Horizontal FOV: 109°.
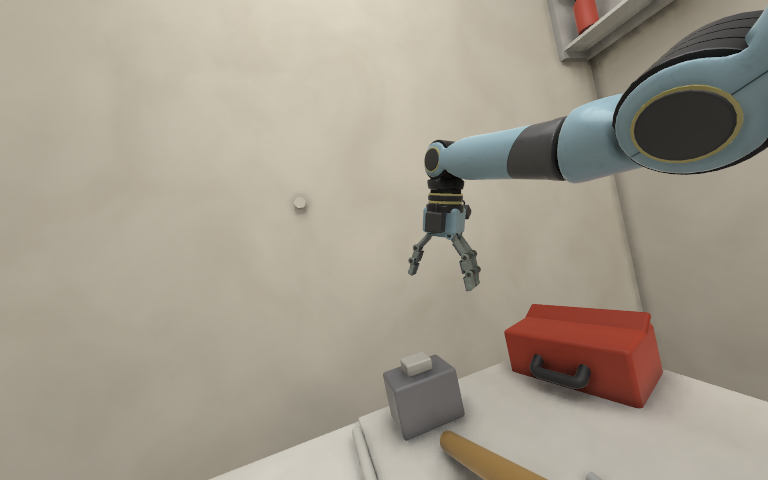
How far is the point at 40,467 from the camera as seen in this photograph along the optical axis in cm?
65.1

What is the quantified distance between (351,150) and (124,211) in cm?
63.7

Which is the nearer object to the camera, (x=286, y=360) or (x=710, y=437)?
(x=710, y=437)

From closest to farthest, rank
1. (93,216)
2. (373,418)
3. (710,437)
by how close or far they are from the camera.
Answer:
(710,437), (373,418), (93,216)

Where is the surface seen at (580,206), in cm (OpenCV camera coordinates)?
(81.4, -13.9, 114.7)

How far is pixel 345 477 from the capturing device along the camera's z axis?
16.89 inches

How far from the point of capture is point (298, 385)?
813mm

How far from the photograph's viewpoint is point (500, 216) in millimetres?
1038

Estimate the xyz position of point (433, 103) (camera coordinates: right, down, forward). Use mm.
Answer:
(177, -488, 991)

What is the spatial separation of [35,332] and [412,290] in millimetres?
967

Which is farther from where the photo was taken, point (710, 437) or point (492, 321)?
point (492, 321)

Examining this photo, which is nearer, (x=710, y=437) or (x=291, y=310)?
(x=710, y=437)

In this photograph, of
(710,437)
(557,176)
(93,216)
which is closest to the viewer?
(557,176)

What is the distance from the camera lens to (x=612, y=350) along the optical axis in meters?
0.449

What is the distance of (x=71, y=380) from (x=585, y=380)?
1.127 m

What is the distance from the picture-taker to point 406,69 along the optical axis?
3.182ft

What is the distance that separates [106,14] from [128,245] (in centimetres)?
62.2

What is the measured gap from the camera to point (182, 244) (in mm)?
756

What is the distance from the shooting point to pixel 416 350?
918 millimetres

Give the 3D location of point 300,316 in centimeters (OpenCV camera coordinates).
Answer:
(-24.9, 22.8, 82.6)

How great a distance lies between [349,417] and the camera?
0.847m

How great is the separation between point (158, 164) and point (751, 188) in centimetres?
175.0

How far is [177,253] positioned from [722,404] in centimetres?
113.2
